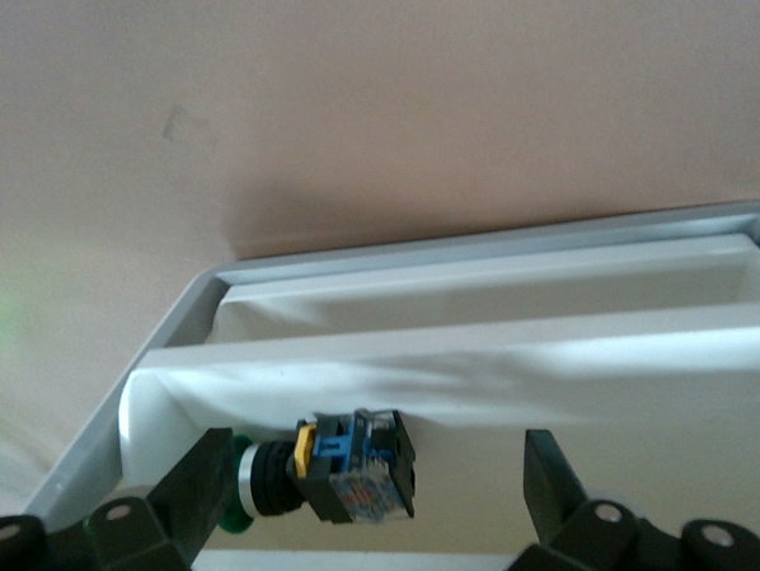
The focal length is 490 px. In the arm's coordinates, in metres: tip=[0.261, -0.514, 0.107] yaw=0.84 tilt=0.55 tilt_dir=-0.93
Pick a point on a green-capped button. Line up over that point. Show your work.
Green-capped button: pixel (337, 468)
Going straight down, the gripper lands at: (391, 392)
Error right in the image ≈ -0.019 m
Error up in the image ≈ -0.022 m
Image right, in the arm's axes = (cos(yaw), sin(yaw)) = (cos(0.84), sin(0.84)) = (0.667, 0.745)
Image up, in the arm's axes = (-sin(yaw), cos(yaw)) = (-0.745, 0.667)
Move = error right * image right + error up * image up = -0.019 * (0.667, 0.745) + (-0.022) * (-0.745, 0.667) = (0.004, -0.029) m
New position = tip + move = (0.261, -0.514) + (0.004, -0.029) = (0.265, -0.543) m
Length of the move = sqrt(0.004^2 + (-0.029)^2) = 0.029 m
Lined up to begin with (within 0.02 m)? 0.029 >= 0.02, so no
